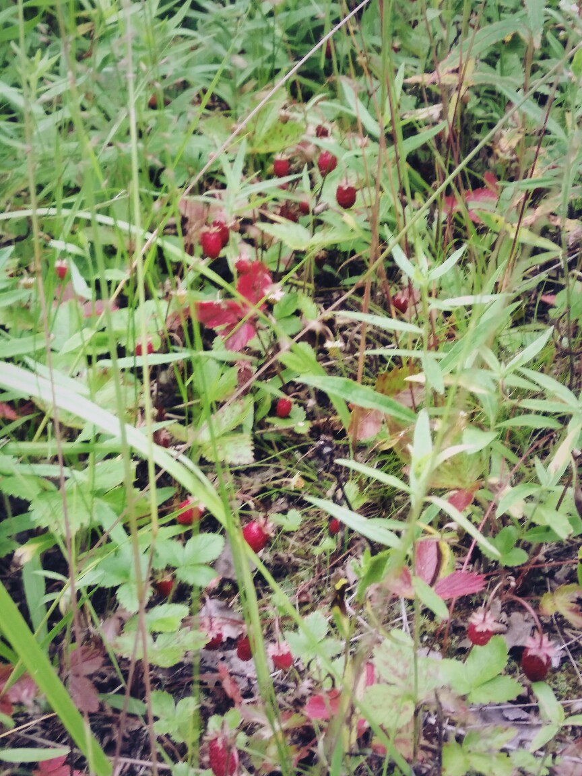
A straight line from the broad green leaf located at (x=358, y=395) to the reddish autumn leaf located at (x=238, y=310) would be 9.8 centimeters long.
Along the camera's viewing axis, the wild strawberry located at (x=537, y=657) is 32.0 centimeters out.
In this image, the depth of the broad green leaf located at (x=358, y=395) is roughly 33.6 centimeters.
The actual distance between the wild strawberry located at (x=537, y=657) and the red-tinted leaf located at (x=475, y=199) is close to 23.4 centimeters.
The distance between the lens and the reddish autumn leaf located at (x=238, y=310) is 41.0 centimeters.
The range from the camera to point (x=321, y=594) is 36.3 centimeters.
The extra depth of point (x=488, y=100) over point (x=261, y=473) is 12.0 centimeters.
